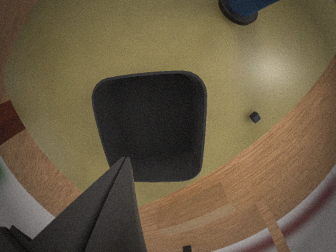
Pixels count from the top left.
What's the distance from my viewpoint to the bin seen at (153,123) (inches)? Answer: Approximately 10.8 in.
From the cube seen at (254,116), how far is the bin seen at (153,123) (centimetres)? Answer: I get 22.6 cm.
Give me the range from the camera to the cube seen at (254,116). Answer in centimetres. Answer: 25.0 cm, roughly.
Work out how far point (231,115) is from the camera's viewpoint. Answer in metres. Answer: Looks like 0.269 m.
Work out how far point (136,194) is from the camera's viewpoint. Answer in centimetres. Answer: About 37.0 cm.
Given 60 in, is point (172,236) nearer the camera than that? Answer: No
